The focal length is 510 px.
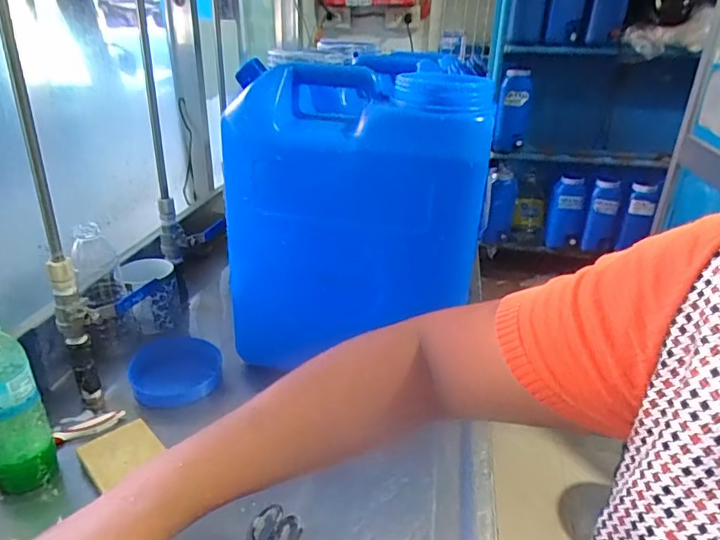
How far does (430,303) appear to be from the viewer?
709 millimetres

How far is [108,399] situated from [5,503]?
0.561ft

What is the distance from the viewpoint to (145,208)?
101.7 centimetres

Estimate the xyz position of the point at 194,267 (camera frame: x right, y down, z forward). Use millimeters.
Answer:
(-358, -6, 1099)

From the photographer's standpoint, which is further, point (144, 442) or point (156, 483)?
point (144, 442)

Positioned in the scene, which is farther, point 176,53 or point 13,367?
point 176,53

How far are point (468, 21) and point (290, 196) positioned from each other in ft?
7.88

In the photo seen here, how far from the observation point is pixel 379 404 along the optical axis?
34.8 centimetres

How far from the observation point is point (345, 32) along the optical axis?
6.180 feet

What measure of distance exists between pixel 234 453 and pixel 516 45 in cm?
275.0

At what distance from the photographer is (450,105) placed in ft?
1.83

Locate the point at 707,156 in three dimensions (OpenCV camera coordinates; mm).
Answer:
(1228, -402, 1794)

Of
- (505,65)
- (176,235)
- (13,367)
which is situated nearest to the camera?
(13,367)

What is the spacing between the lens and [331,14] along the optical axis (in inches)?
71.62

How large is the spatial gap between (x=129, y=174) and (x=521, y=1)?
2301 millimetres

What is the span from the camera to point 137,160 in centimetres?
100.6

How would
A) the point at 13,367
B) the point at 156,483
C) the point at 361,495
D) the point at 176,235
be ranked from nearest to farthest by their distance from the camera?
the point at 156,483
the point at 13,367
the point at 361,495
the point at 176,235

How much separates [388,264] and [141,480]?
0.41 meters

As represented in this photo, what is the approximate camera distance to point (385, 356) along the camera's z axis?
354 mm

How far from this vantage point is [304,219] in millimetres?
601

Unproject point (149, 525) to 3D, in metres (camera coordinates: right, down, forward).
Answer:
(-0.112, 0.136, 0.270)

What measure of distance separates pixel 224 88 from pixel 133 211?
363 mm
